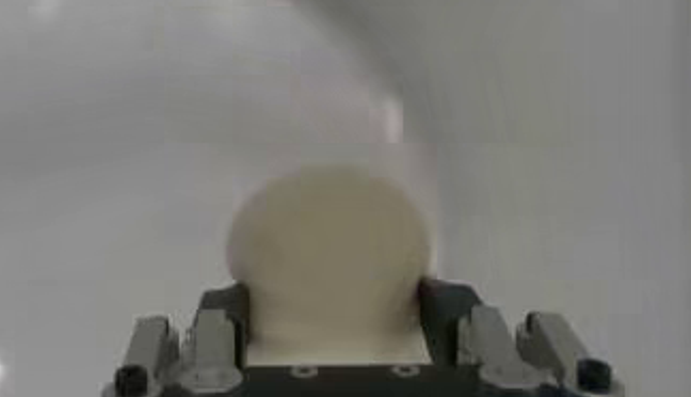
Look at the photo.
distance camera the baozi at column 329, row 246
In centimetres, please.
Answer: 22.8
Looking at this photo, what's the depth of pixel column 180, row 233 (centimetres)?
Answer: 35.5
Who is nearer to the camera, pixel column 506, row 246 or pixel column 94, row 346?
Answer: pixel column 94, row 346
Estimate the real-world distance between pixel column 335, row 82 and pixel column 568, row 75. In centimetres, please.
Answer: 15.3
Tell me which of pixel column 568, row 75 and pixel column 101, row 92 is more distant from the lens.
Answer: pixel column 568, row 75
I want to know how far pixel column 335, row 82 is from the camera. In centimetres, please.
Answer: 35.8
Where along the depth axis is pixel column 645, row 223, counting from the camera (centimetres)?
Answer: 44.8
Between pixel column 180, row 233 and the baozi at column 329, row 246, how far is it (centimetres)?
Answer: 14.9
